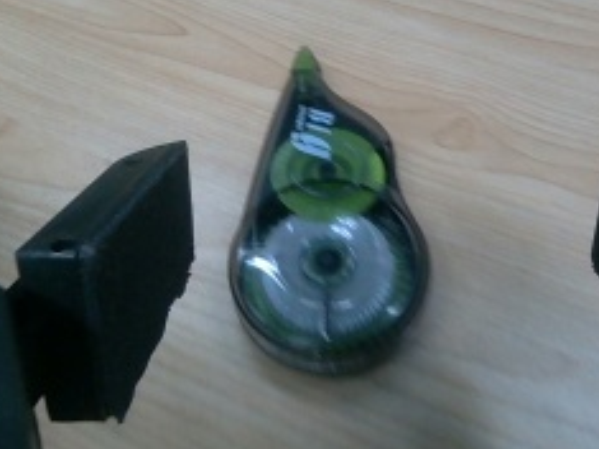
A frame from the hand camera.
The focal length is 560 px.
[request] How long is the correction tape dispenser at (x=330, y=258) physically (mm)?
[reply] 71 mm
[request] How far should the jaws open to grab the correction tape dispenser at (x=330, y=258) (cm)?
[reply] 4.8 cm
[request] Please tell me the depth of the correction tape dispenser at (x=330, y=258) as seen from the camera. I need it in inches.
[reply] 5.3 in
